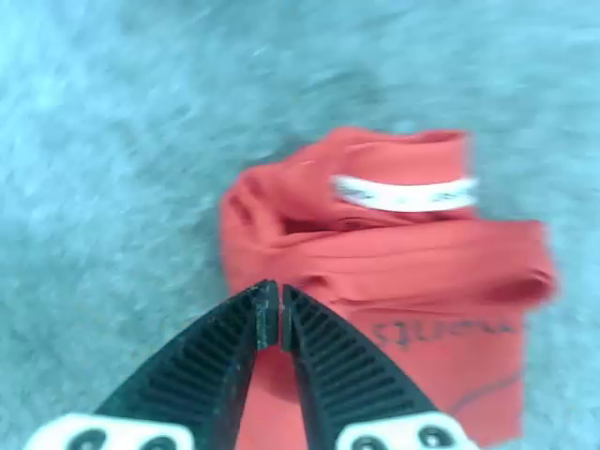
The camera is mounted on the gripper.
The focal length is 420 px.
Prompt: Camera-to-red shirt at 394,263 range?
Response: 149 millimetres

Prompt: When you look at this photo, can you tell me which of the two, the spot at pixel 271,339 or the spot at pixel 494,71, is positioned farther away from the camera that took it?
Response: The spot at pixel 494,71

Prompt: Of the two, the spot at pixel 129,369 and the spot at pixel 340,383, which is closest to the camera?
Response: The spot at pixel 340,383

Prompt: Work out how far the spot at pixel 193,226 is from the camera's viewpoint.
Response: 181 millimetres

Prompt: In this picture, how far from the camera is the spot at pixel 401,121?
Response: 171 millimetres

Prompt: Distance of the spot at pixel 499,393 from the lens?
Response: 185 millimetres

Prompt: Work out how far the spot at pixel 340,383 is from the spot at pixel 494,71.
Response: 138 millimetres

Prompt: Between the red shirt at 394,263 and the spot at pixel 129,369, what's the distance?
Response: 140 millimetres

